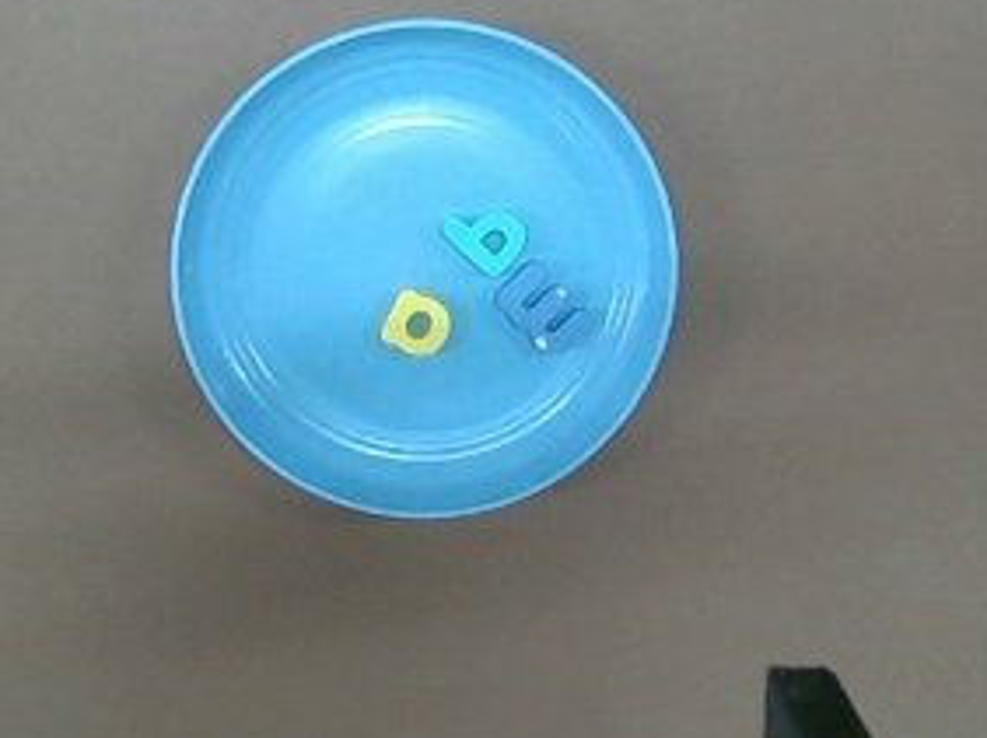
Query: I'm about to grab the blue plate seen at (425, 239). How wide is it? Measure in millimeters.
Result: ~198 millimeters.
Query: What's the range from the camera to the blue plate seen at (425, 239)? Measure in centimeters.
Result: ~55.1 centimeters.
